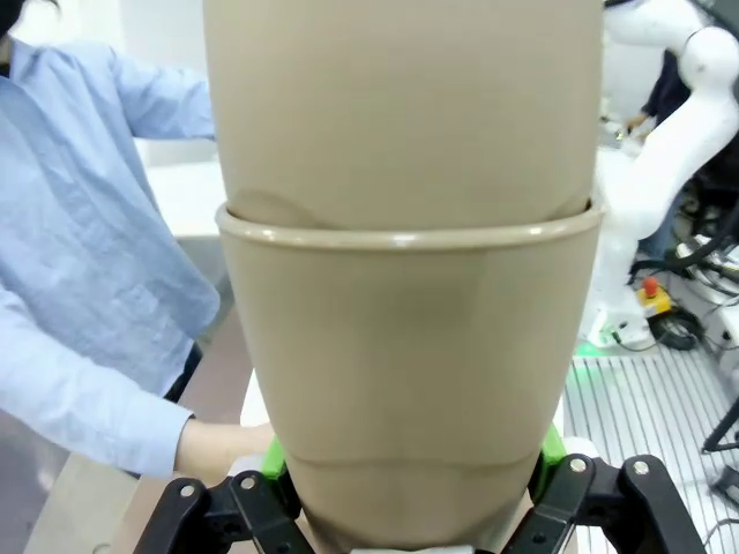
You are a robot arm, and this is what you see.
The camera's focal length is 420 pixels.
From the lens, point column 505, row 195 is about 5.7 centimetres away.
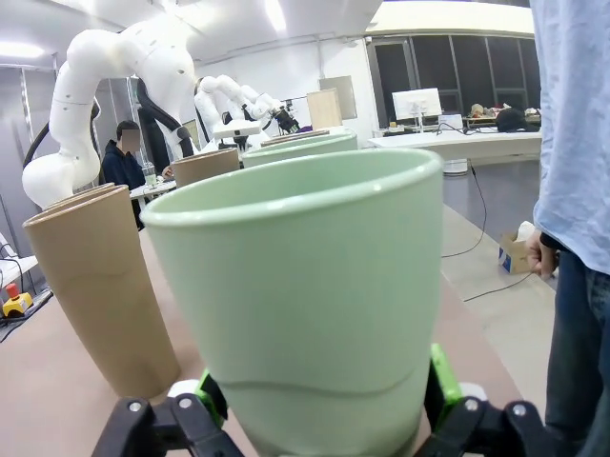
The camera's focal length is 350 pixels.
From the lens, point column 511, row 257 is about 184.8 centimetres away.
